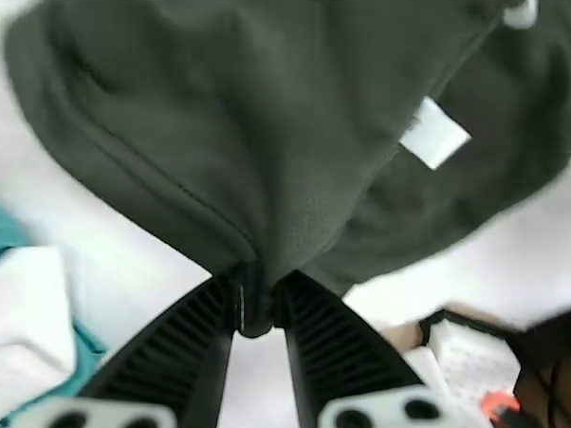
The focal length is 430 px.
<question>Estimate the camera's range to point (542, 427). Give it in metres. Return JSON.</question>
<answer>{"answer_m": 0.264}</answer>
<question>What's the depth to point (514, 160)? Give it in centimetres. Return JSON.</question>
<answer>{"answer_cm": 18.9}</answer>
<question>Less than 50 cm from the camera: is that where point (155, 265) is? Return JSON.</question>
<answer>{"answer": true}</answer>
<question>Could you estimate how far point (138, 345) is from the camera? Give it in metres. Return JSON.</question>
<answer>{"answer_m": 0.092}</answer>
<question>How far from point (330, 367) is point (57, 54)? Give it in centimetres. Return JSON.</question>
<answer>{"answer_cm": 13.6}</answer>
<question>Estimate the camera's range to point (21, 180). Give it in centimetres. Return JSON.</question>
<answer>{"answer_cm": 18.4}</answer>
